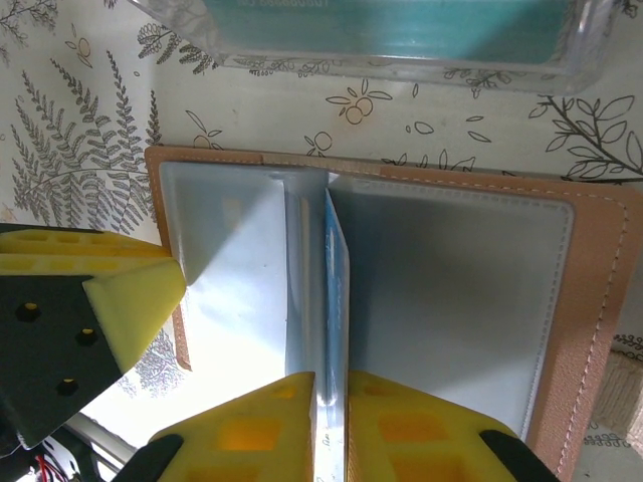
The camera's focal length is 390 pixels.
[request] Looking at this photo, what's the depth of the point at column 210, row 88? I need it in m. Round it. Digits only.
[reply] 0.13
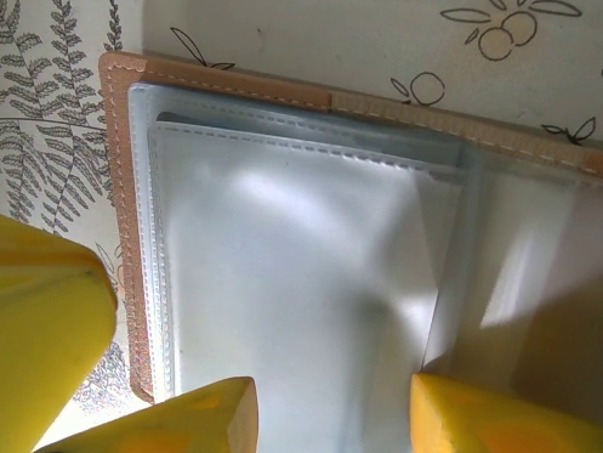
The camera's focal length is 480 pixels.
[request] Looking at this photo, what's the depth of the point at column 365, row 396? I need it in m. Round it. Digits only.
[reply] 0.10
